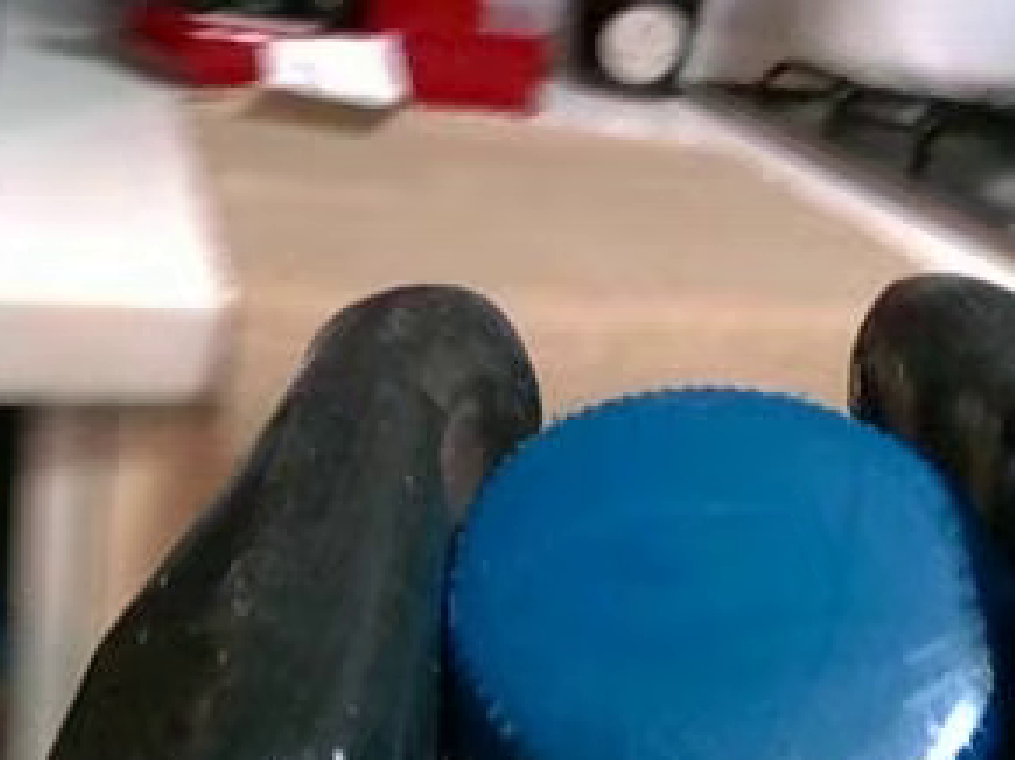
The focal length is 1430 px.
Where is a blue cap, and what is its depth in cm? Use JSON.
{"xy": [726, 723], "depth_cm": 6.5}
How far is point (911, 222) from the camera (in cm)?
76.7
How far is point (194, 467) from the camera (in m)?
0.471
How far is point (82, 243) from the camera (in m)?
0.505
